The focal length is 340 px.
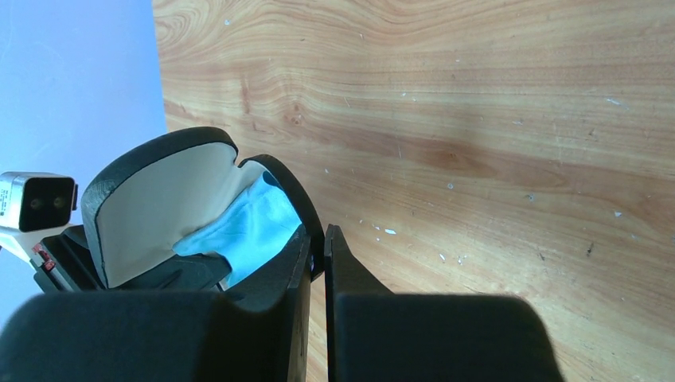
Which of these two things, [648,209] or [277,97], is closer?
[648,209]

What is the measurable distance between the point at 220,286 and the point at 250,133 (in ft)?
0.52

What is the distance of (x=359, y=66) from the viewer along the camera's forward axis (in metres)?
0.21

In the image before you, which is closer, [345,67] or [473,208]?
[473,208]

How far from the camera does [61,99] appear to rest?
526 millimetres

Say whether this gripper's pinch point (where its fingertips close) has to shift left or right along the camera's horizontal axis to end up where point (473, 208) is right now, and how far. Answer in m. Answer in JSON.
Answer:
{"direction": "right", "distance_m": 0.075}

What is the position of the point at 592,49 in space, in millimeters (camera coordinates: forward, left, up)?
(121, -92, 50)

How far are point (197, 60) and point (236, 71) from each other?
11.1 centimetres

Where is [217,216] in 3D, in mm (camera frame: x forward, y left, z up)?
(172, 59, -14)

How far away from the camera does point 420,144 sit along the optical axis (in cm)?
18.6

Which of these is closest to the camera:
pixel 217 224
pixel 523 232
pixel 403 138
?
pixel 523 232

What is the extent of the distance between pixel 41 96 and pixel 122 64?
0.403 feet

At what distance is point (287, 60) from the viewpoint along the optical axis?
0.27 m

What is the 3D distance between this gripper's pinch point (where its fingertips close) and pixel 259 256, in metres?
0.04

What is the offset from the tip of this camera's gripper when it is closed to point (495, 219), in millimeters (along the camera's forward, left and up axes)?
(11, -82, 5)

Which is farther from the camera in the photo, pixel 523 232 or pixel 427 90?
pixel 427 90

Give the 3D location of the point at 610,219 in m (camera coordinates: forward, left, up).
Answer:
(0.126, -0.102, -0.011)

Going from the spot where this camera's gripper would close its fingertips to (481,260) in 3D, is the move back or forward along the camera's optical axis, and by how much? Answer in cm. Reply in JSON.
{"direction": "forward", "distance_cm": 2.1}

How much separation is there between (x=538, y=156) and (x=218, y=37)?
1.118 feet

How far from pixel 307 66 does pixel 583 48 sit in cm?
17.4

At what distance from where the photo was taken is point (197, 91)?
0.44 m

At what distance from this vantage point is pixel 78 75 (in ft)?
1.74

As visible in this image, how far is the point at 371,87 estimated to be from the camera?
0.679 feet

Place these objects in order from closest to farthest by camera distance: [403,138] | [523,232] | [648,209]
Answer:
[648,209]
[523,232]
[403,138]

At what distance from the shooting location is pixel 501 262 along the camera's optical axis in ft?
0.53

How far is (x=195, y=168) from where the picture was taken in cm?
13.4

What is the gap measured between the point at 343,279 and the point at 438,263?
12.0 centimetres
